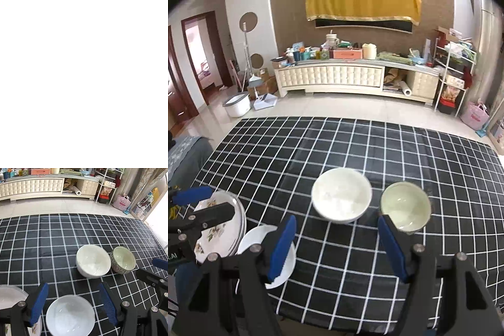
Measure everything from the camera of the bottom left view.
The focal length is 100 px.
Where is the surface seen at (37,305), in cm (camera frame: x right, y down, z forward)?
(-3.9, 4.7, 7.5)

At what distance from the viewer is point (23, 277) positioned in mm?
271

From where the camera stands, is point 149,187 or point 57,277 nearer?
point 57,277

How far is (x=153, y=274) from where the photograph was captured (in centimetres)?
11.9

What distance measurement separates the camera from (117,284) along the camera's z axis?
345 mm

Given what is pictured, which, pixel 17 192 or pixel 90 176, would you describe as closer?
pixel 17 192

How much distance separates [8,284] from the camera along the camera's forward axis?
241mm

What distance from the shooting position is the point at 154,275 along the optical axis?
118 millimetres

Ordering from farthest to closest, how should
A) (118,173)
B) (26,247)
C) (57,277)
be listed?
(118,173), (26,247), (57,277)

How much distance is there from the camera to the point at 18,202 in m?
1.225

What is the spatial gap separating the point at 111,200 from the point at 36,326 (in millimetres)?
2056

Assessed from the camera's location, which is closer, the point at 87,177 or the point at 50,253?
the point at 50,253

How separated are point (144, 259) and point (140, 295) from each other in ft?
0.663

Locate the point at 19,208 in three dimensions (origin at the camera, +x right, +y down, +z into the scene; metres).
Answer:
(-0.867, -0.620, 1.141)

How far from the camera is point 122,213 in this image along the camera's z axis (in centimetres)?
173.3

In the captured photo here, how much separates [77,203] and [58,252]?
137.9cm

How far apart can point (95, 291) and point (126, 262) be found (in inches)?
6.95

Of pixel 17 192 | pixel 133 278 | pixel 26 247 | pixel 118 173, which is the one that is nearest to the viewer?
pixel 26 247

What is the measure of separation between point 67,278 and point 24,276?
0.444 feet

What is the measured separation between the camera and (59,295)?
0.273 meters

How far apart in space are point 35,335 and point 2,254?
0.954 ft

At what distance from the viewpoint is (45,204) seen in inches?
51.38

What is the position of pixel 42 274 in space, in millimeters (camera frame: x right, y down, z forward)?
(-128, 70, 295)
